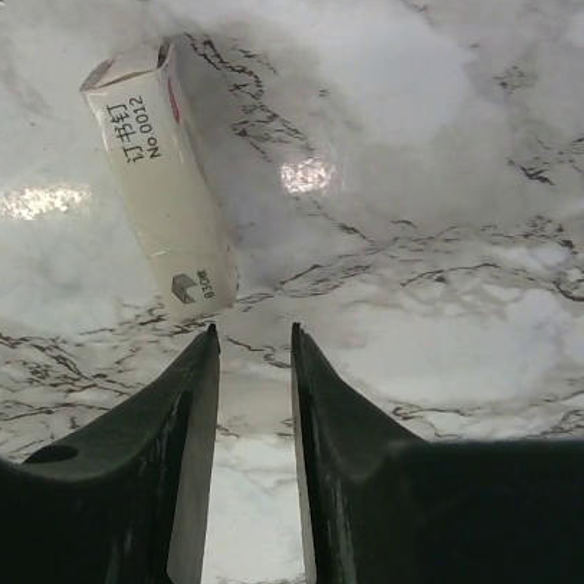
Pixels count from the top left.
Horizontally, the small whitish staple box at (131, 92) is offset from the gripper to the left.
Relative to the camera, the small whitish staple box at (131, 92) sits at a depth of 4.0 in.
